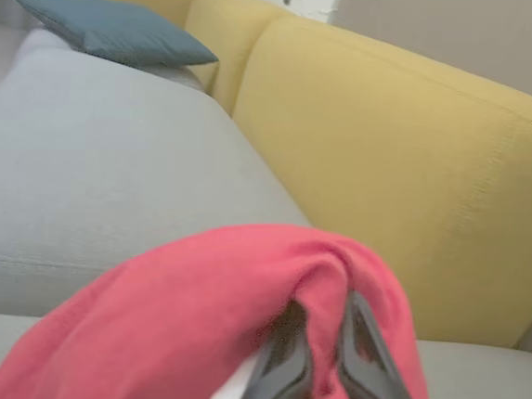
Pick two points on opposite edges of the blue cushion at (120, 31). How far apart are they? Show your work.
Physical span ~ 65.0 cm
Opposite edges: (16, 1), (216, 60)
Span in pixels = sqrt((216 - 16)**2 + (60 - 1)**2) = 209 px
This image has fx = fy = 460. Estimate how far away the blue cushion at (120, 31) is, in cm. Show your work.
Depth = focal length * physical span / span in pixels = 460 * 65.0 / 209 = 143.1 cm
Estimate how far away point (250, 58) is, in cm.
142.7
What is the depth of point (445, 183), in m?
0.618
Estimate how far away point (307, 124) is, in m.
1.000
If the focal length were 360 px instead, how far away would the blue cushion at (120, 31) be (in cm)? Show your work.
Depth = focal length * physical span / span in pixels = 360 * 65.0 / 209 = 112.0 cm
